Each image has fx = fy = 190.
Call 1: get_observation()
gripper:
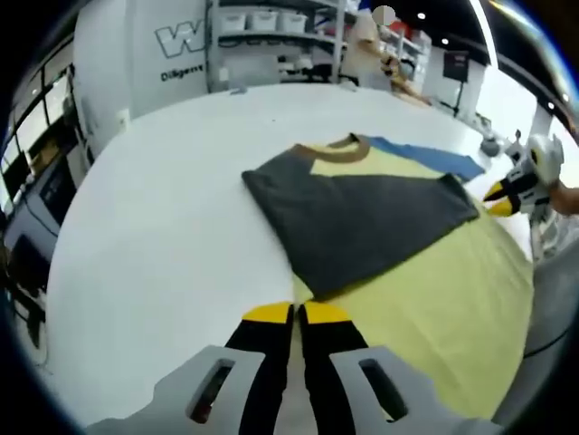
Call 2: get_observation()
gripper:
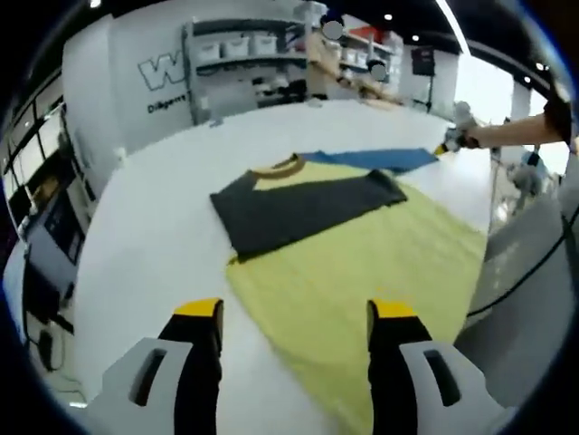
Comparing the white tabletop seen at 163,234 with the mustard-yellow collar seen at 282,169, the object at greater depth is the mustard-yellow collar.
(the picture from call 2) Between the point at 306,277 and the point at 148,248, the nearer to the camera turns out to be the point at 306,277.
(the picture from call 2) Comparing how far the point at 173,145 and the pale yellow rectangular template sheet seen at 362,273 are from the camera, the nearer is the pale yellow rectangular template sheet seen at 362,273.
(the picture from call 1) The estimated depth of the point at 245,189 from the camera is 9 inches.
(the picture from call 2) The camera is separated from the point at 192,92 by 74 inches.
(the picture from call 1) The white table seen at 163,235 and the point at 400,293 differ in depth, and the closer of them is the point at 400,293.
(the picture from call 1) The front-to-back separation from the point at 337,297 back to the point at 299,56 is 71 inches.
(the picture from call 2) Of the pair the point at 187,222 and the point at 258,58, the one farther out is the point at 258,58.
